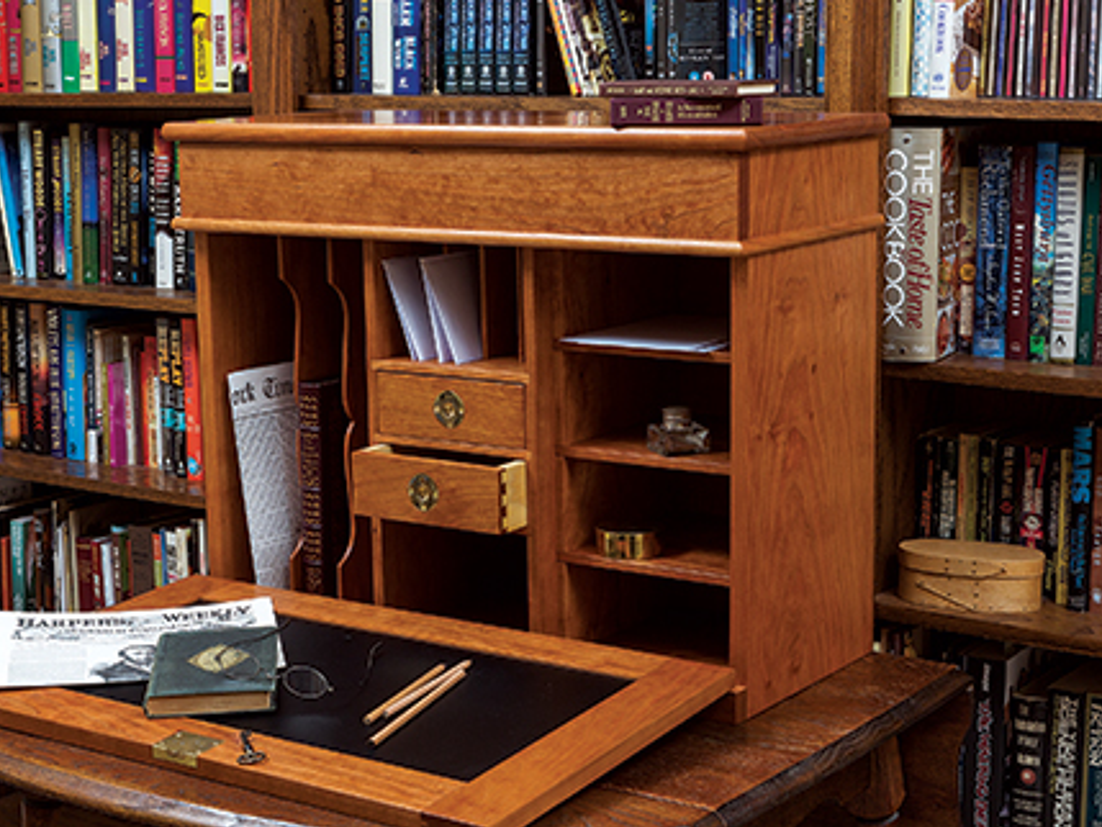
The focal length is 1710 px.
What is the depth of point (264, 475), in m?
2.12
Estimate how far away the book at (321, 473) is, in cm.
208.2
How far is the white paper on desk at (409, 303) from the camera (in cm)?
192.3
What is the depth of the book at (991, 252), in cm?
197.8
